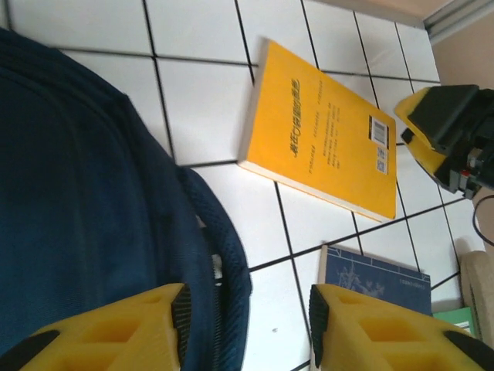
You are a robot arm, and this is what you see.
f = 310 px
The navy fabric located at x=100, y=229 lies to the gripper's left.
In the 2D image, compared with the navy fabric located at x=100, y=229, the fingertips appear lower.
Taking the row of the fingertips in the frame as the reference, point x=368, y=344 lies below it.
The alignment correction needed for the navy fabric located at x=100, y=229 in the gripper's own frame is 0.098 metres left and 0.043 metres down.
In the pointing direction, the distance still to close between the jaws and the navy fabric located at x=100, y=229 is 0.099 metres.
